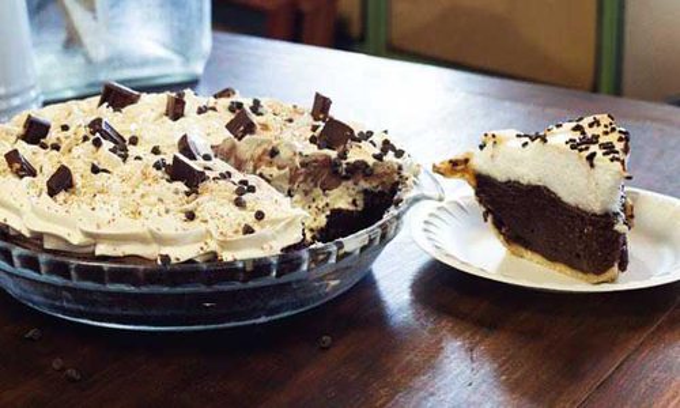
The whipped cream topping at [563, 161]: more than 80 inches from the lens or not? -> no
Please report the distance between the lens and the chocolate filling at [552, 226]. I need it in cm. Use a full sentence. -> The distance between the lens and the chocolate filling at [552, 226] is 97.5 centimetres.
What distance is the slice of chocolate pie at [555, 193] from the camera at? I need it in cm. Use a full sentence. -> From the viewpoint of this photo, the slice of chocolate pie at [555, 193] is 96.7 centimetres away.
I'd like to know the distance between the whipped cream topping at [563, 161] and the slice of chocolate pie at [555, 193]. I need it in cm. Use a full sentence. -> The segment joining the whipped cream topping at [563, 161] and the slice of chocolate pie at [555, 193] has a length of 2.3 centimetres.
